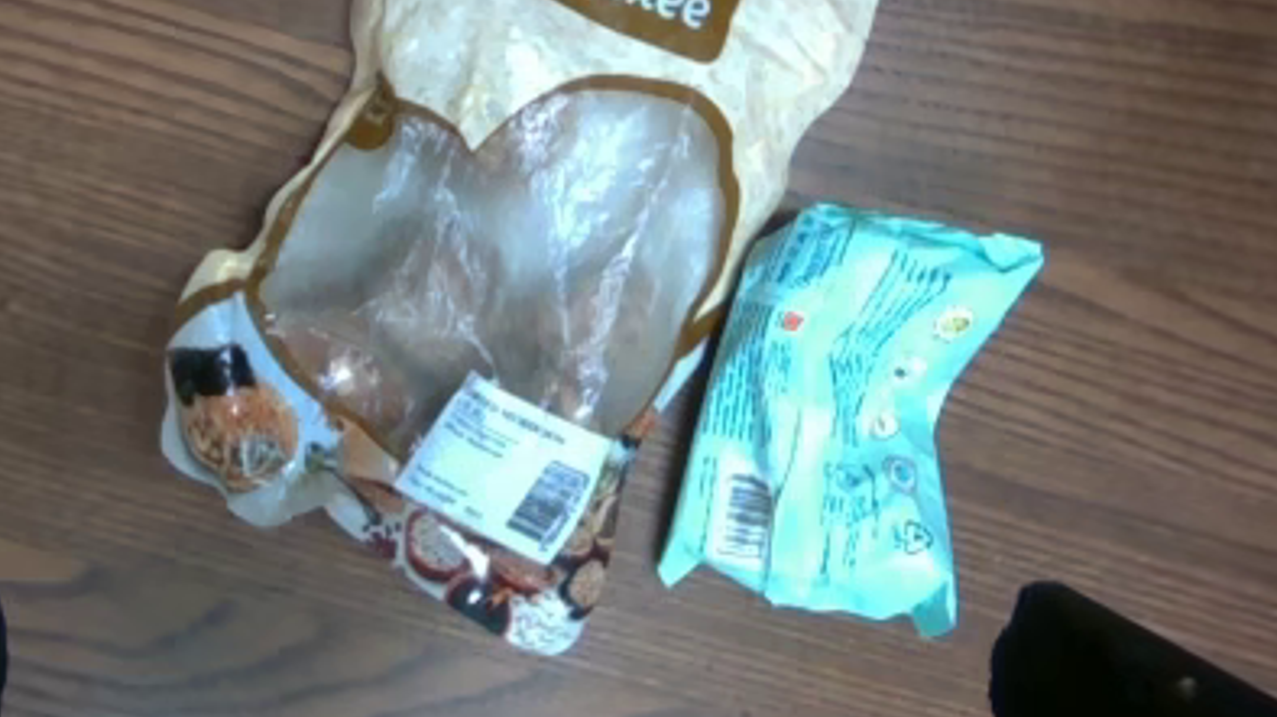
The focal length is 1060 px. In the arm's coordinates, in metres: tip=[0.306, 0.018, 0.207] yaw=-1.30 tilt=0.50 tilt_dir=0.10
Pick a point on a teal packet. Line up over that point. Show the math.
Teal packet: at (879, 296)
Where the gripper would land: (419, 410)
Error right in the image ≈ 0.124 m
Error up in the image ≈ 0.032 m
Image right, in the arm's axes = (cos(yaw), sin(yaw)) = (cos(-1.30), sin(-1.30)) = (0.267, -0.964)
Image up, in the arm's axes = (-sin(yaw), cos(yaw)) = (0.964, 0.267)
Move = error right × image right + error up × image up = 0.124 × (0.267, -0.964) + 0.032 × (0.964, 0.267) = (0.064, -0.111) m
Target = tip + move = (0.306, 0.018) + (0.064, -0.111) = (0.370, -0.093) m
Distance to move = √(0.064² + (-0.111)²) = 0.128 m
Lined up already (within 0.02 m)? 0.128 ≥ 0.02, so no
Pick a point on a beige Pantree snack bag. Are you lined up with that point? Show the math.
Beige Pantree snack bag: at (432, 352)
Where the gripper would land: (419, 410)
Error right in the image ≈ 0.003 m
Error up in the image ≈ 0.016 m
Image right, in the arm's axes = (cos(yaw), sin(yaw)) = (cos(-1.30), sin(-1.30)) = (0.267, -0.964)
Image up, in the arm's axes = (-sin(yaw), cos(yaw)) = (0.964, 0.267)
Move = error right × image right + error up × image up = 0.003 × (0.267, -0.964) + 0.016 × (0.964, 0.267) = (0.016, 0.001) m
Target = tip + move = (0.306, 0.018) + (0.016, 0.001) = (0.322, 0.019) m
Distance to move = √(0.016² + 0.001²) = 0.016 m
Lined up (within 0.02 m)? 0.016 < 0.02, so yes
